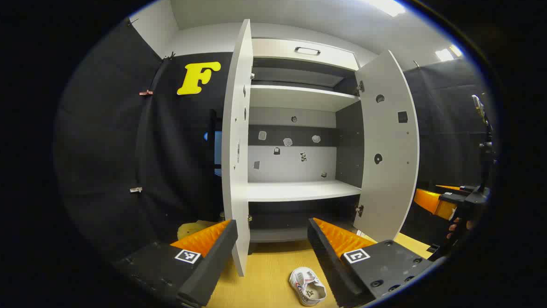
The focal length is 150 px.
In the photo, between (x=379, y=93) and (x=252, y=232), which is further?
(x=252, y=232)

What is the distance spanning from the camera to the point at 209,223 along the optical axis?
772 mm

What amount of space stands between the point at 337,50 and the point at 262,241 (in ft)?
3.274

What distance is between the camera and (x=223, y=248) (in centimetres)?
9.6

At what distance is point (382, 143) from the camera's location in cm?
41.2

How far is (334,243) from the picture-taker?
91 millimetres

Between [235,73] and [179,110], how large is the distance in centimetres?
78.1

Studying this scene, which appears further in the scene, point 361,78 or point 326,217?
point 326,217

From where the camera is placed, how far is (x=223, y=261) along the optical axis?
86 mm

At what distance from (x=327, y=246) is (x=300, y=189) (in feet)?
1.776

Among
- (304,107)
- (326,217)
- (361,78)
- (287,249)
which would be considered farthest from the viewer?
(304,107)

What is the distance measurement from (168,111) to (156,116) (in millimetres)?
102

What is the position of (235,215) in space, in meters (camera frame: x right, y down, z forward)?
(-0.072, 0.135, 0.257)

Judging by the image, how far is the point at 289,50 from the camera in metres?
0.497

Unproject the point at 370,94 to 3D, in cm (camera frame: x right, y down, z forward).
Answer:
(38.1, -26.1, 44.5)

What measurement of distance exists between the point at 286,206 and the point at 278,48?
878 mm

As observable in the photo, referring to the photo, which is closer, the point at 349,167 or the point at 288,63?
the point at 288,63

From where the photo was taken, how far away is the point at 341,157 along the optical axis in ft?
2.374

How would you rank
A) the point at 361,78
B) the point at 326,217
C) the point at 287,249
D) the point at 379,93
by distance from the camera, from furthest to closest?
the point at 326,217, the point at 287,249, the point at 361,78, the point at 379,93

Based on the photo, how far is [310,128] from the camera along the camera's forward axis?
2.566 feet

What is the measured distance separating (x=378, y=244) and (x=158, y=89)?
49.74 inches

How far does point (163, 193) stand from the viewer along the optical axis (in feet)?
2.435

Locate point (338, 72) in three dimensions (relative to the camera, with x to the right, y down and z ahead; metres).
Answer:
(0.314, -0.440, 0.563)
